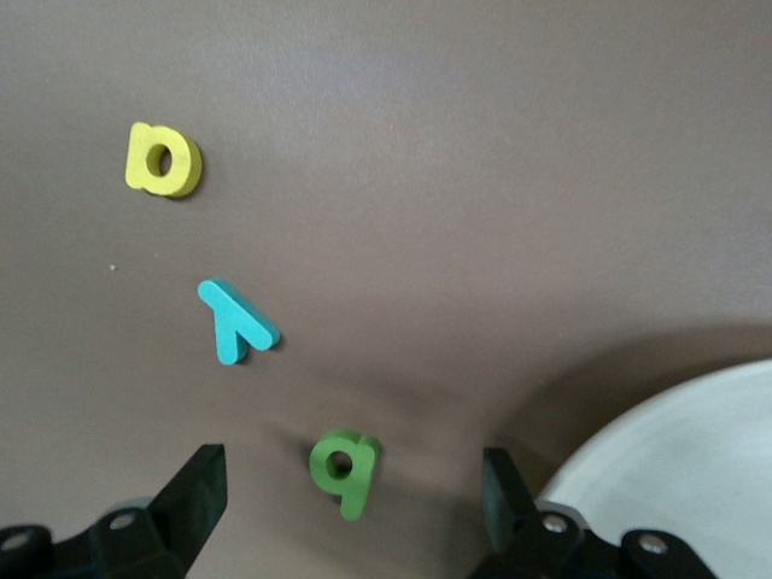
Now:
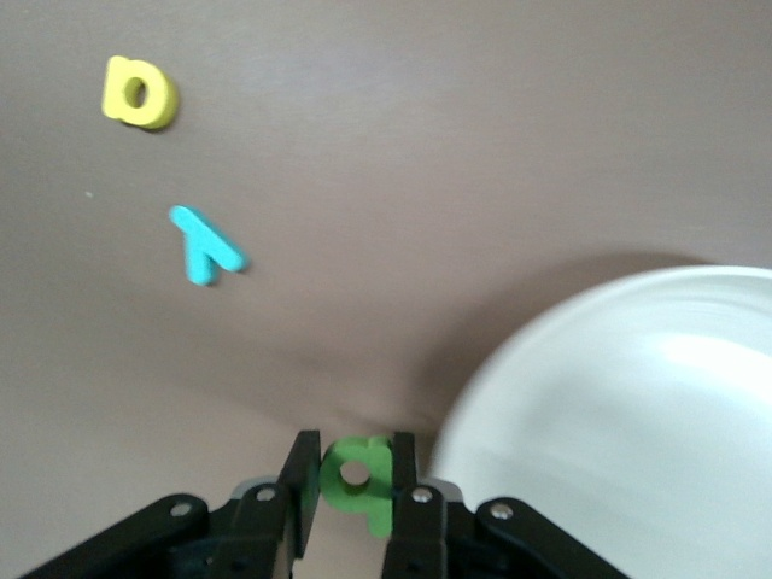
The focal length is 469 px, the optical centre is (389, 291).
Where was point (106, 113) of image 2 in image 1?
[129, 183]
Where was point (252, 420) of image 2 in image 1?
[289, 511]
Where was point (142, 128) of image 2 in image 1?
[167, 197]
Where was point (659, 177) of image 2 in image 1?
[758, 237]
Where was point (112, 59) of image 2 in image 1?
[135, 126]
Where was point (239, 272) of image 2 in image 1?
[272, 349]
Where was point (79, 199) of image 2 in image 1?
[101, 273]
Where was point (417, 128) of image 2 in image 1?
[470, 188]
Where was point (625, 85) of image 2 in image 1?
[714, 131]
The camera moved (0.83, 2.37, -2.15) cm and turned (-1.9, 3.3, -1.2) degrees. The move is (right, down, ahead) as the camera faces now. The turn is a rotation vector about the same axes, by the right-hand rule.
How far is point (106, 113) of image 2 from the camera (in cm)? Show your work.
Match in image 1: (129, 183)
Lens distortion: small
Corrected for the turn = (129, 183) rotated by (1.9, -3.3, 1.2) degrees = (93, 156)
Parallax in y = 156 - 113 = 43 px
Pixels from centre = 156 - 291 = -135 px
Depth = (focal length × move down - pixels from centre × move ahead) / parallax = (469 × 2.37 - (-135) × (-2.15)) / 43 = (1111.53 - 290.25) / 43 = 821.28 / 43 = 19.1 cm
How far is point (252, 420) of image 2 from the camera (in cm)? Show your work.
Match in image 1: (289, 511)
Lens distortion: small
Corrected for the turn = (289, 511) rotated by (1.9, -3.3, 1.2) degrees = (258, 493)
Parallax in y = 493 - 420 = 73 px
Pixels from centre = 493 - 291 = 202 px
Depth = (focal length × move down - pixels from centre × move ahead) / parallax = (469 × 2.37 - 202 × (-2.15)) / 73 = (1111.53 - (-434.3)) / 73 = 1545.83 / 73 = 21.2 cm
